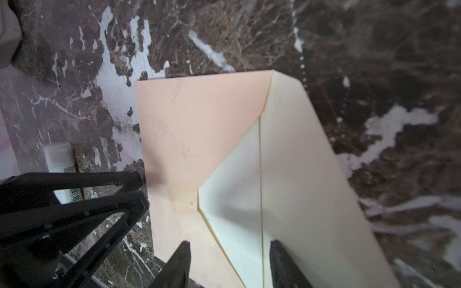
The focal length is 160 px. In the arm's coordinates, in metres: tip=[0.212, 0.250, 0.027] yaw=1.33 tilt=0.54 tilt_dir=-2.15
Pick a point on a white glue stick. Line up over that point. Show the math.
White glue stick: pixel (56, 151)
Going straight down, the gripper lands at: (239, 218)
Error right in the picture: about -0.247 m
Error up in the picture: about 0.008 m
Picture right, in the arm's axes = (cos(yaw), sin(yaw)) = (cos(1.33), sin(1.33)) = (0.238, 0.971)
Picture up, in the arm's axes = (-sin(yaw), cos(yaw)) = (-0.971, 0.238)
Move = error right * picture right + error up * picture up = -0.247 * (0.238, 0.971) + 0.008 * (-0.971, 0.238) = (-0.067, -0.238) m
Goal = tip + move = (0.212, 0.250) + (-0.067, -0.238) = (0.145, 0.012) m
Distance to move = sqrt((-0.067)^2 + (-0.238)^2) = 0.247 m
Lined up before moving (within 0.02 m)? 0.247 >= 0.02, so no
